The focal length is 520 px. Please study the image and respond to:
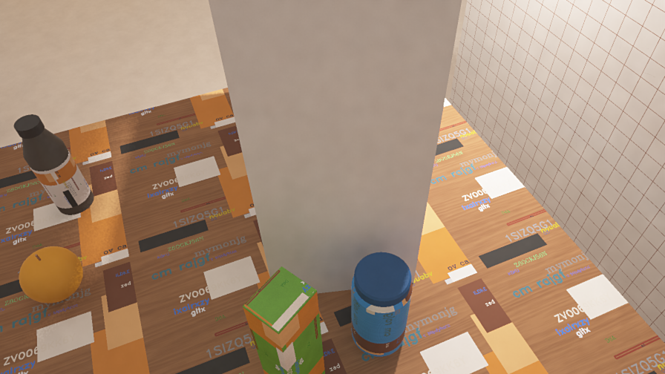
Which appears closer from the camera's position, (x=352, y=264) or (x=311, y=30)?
(x=311, y=30)

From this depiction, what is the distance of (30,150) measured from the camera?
0.63 m

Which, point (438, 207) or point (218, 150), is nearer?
point (438, 207)

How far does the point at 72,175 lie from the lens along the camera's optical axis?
0.68m

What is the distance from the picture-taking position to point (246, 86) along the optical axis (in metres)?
0.39

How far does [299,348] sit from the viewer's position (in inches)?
17.69

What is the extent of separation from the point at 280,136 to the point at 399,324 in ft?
0.76

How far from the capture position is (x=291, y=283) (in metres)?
0.42

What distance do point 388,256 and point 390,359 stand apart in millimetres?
136

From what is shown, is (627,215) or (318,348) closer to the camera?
(318,348)

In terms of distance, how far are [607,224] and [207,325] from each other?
2.072 feet

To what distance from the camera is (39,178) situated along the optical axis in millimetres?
666

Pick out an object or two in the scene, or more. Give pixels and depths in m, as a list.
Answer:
- bottle [53,166]: 0.653 m
- jar [380,303]: 0.482 m

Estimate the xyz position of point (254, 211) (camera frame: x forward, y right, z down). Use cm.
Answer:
(71.4, -10.8, 3.4)

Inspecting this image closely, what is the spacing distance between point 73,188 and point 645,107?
30.39 inches

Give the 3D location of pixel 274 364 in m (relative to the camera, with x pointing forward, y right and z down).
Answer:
(0.465, -0.052, 0.160)

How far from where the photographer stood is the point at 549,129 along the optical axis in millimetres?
880

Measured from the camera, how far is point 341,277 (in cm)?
60.5
